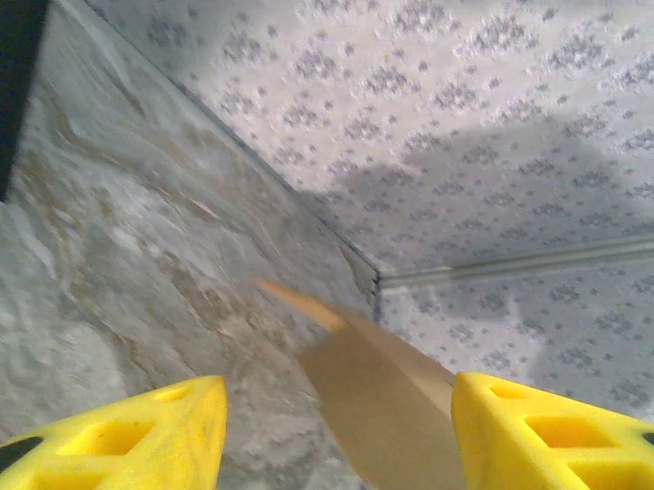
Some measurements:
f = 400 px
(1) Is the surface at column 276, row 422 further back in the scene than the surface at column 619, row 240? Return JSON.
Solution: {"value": false}
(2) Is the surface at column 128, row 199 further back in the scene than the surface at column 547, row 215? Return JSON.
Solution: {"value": false}
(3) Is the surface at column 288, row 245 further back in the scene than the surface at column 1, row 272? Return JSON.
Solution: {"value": true}
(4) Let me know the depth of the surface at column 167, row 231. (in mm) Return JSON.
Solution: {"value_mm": 450}
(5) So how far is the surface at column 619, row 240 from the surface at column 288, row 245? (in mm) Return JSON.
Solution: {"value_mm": 584}
